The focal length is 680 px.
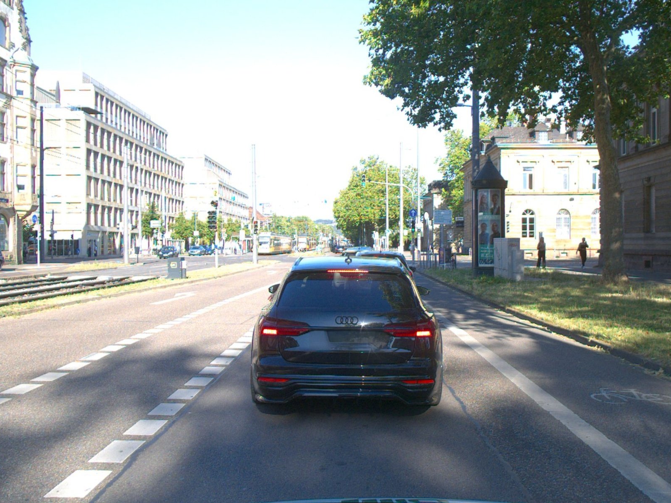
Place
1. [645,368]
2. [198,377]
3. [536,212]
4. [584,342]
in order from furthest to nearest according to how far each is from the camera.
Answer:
[536,212], [584,342], [645,368], [198,377]

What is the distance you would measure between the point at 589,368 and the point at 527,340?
2.68 m

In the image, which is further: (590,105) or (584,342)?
(590,105)

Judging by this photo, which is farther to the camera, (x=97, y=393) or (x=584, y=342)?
(x=584, y=342)

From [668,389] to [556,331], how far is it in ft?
17.1

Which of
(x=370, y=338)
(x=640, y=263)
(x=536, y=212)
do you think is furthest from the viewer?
(x=536, y=212)

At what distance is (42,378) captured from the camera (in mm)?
7979

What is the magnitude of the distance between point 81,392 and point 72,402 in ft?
1.77

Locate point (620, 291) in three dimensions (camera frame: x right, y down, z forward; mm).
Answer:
(7991, 1074, 18733)

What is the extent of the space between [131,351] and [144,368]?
129 centimetres

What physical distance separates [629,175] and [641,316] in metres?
22.4

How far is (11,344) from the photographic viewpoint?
10328 mm

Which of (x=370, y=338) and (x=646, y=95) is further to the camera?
(x=646, y=95)

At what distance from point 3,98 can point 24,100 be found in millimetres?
1959

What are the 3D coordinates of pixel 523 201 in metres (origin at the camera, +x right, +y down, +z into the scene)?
(17.94, -4.55, 64.17)

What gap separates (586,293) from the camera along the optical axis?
1877 cm

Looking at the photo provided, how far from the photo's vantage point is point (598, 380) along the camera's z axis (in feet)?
25.9

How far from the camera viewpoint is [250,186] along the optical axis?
5142cm

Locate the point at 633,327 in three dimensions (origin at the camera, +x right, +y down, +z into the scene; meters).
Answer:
(5.11, 1.24, 11.46)

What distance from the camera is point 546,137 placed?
64.7 meters

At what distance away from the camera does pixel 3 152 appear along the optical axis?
52.4 metres

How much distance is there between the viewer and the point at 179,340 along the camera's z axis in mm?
11222

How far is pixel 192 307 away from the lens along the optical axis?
16926 millimetres
